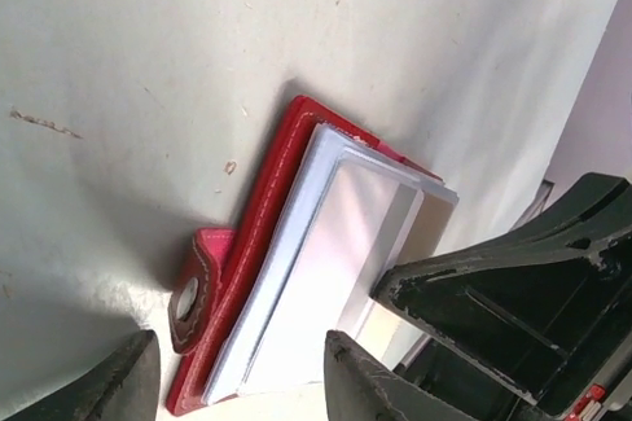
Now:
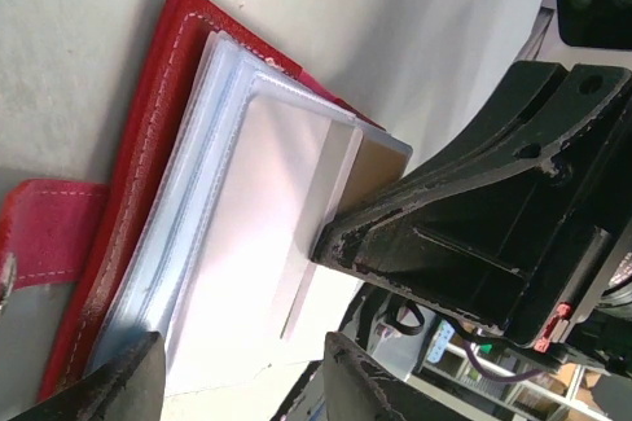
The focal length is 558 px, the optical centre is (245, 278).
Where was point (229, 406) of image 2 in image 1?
out of view
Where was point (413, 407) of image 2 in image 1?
on the gripper
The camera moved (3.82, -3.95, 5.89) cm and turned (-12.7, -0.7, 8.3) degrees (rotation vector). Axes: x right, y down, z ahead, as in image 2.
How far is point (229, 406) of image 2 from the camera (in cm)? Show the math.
Same point in image 1: out of view, so can't triangulate
Depth by eye: about 24.1 cm
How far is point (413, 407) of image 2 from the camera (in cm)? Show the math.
Same point in image 1: it moves with the camera, so can't triangulate
Depth by eye: about 9.2 cm
